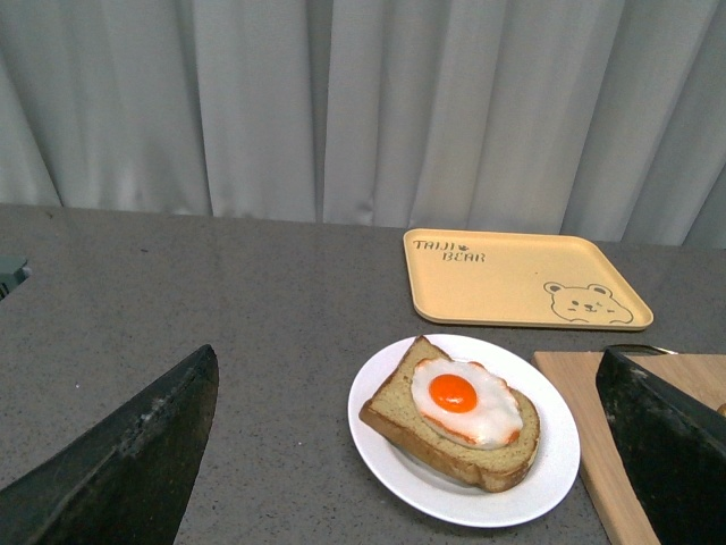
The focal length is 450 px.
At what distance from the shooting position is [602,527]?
1.136 feet

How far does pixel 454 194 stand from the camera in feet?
2.342

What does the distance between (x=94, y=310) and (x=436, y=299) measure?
1.372 feet

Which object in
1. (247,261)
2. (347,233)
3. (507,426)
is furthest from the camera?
(347,233)

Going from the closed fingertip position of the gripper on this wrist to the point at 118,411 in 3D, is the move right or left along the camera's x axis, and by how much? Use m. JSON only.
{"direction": "left", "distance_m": 0.049}

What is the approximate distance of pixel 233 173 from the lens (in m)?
0.714

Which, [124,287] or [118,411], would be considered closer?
[118,411]

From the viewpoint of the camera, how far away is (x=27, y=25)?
61.0 cm

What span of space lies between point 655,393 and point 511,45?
0.632 metres

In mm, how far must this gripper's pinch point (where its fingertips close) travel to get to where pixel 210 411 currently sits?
42

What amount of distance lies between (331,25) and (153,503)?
62.8cm

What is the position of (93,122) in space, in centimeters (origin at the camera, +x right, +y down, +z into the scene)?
(-40.8, -23.9, 68.2)

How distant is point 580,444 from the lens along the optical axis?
1.308 ft

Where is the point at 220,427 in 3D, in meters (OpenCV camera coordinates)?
(-0.127, 0.133, 0.404)

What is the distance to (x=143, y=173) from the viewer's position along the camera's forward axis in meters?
0.712

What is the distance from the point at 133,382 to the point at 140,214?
40.2 cm

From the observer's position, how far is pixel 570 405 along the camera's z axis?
43.7cm

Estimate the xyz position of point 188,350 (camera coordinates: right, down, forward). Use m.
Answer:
(-0.187, 0.076, 0.486)

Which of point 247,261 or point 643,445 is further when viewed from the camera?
point 247,261

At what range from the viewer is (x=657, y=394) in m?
0.081

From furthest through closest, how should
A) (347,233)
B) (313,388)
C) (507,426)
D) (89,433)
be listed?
(347,233) → (313,388) → (507,426) → (89,433)

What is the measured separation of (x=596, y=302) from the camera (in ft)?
1.995

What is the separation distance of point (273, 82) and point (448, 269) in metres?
0.362

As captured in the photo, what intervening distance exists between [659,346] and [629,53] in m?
0.401

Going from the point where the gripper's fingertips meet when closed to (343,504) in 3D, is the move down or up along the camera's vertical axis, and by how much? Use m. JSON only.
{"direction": "down", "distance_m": 0.154}

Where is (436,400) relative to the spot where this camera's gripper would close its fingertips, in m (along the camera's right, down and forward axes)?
(0.054, 0.081, 0.281)

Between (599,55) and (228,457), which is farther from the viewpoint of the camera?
(599,55)
